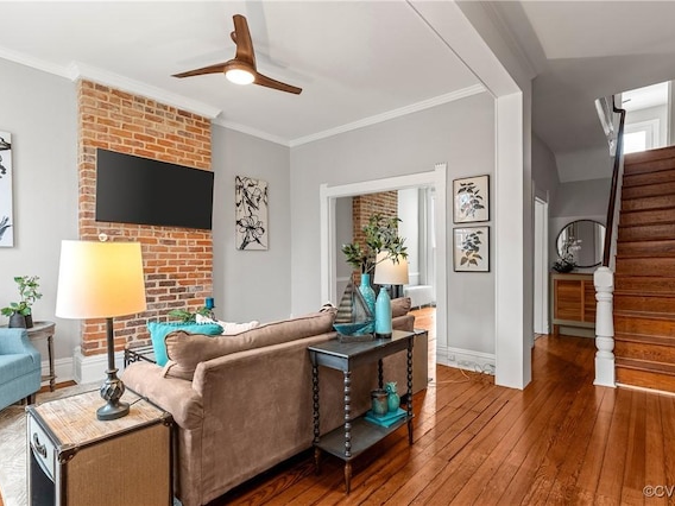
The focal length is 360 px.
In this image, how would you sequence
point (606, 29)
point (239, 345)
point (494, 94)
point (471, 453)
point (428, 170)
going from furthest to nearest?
point (428, 170), point (494, 94), point (606, 29), point (471, 453), point (239, 345)

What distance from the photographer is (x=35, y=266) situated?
126 inches

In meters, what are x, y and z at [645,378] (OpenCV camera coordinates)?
(2.68, 1.09, 3.16)

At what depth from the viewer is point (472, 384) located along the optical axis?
3326mm

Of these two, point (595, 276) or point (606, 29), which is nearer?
point (606, 29)

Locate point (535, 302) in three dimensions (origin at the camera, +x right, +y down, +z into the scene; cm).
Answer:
(290, 72, 533)

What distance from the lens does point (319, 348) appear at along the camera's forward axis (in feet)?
6.56

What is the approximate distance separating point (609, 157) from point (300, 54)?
4.98 meters

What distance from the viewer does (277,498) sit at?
1.80 m

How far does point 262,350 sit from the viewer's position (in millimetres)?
1841

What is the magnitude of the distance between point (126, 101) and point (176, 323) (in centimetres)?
255

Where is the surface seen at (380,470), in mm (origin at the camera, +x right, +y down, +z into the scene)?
(240, 1207, 2012)

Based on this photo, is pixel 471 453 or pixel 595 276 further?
pixel 595 276

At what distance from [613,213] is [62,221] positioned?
19.6 feet

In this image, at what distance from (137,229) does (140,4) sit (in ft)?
6.49

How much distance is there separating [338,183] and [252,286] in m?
1.81

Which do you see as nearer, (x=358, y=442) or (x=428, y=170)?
(x=358, y=442)

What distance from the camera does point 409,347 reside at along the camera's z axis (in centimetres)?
232

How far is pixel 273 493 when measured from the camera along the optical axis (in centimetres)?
183

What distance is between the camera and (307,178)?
207 inches

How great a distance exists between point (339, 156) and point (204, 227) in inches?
78.0

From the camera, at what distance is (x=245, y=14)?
2552mm

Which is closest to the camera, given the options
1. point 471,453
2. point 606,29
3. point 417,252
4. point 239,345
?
point 239,345
